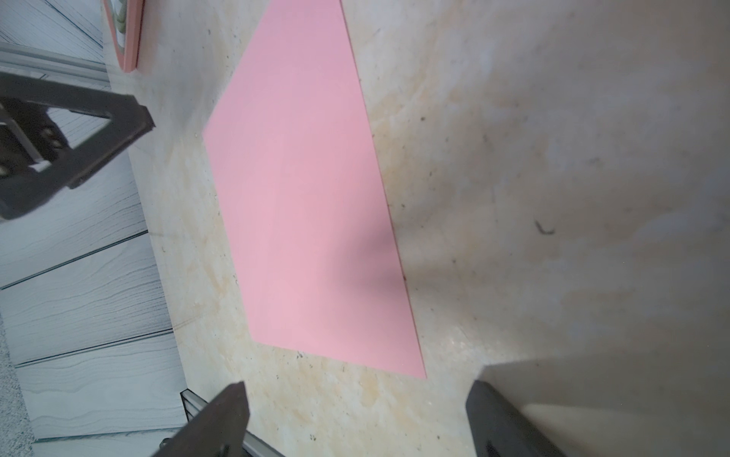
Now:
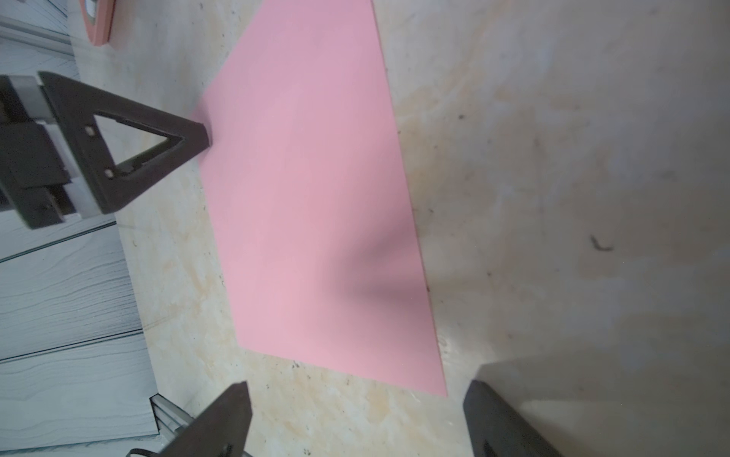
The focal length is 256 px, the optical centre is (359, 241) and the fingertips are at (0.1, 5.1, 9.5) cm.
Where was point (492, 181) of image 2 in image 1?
[451, 176]
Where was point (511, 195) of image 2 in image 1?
[468, 187]
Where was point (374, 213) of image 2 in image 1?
[357, 210]
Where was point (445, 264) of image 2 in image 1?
[417, 254]
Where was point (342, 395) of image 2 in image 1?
[339, 381]
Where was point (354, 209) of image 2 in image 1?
[341, 208]
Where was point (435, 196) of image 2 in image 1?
[406, 192]
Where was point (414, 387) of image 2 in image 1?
[399, 371]
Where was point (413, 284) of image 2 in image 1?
[393, 274]
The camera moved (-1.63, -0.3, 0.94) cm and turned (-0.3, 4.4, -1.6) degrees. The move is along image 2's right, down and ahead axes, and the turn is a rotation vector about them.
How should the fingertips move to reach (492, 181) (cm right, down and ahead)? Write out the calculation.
In image 1: (451, 176)
Lens distortion: small
Corrected for the turn = (451, 176) rotated by (0.3, -4.4, 1.6) degrees = (431, 178)
Shift in x = 431 - 492 = -61 px
Pixels from centre = 431 - 359 = 72 px
Depth = (focal length · move right - pixels from centre · move ahead) / shift = (256 · (-1.63) - 72 · 0.94) / (-61) = (-417.28 - 67.68) / (-61) = -484.96 / (-61) = 8.0 cm
Right of the camera ≈ 4.1 cm
Down from the camera ≈ -1.7 cm
Offset = (right, down, depth) - fingertips = (4.1, -1.7, 8.0) - (0.1, 5.1, 9.5) = (4.0, -6.8, -1.5) cm
Would the fingertips close on that exact spot? no
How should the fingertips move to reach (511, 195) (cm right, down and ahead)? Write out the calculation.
In image 1: (468, 187)
Lens distortion: small
Corrected for the turn = (468, 187) rotated by (0.3, -4.4, 1.6) degrees = (447, 190)
Shift in x = 447 - 511 = -64 px
Pixels from centre = 447 - 359 = 88 px
Depth = (focal length · move right - pixels from centre · move ahead) / shift = (256 · (-1.63) - 88 · 0.94) / (-64) = (-417.28 - 82.72) / (-64) = -500 / (-64) = 7.8 cm
Right of the camera = (x - centre x) · depth / focal length = (511 - 359) · 7.8 / 256 = 4.6 cm
Down from the camera = (y - centre y) · depth / focal length = (195 - 241) · 7.8 / 256 = -1.4 cm
Offset = (right, down, depth) - fingertips = (4.6, -1.4, 7.8) - (0.1, 5.1, 9.5) = (4.5, -6.5, -1.7) cm
Would the fingertips close on that exact spot? no
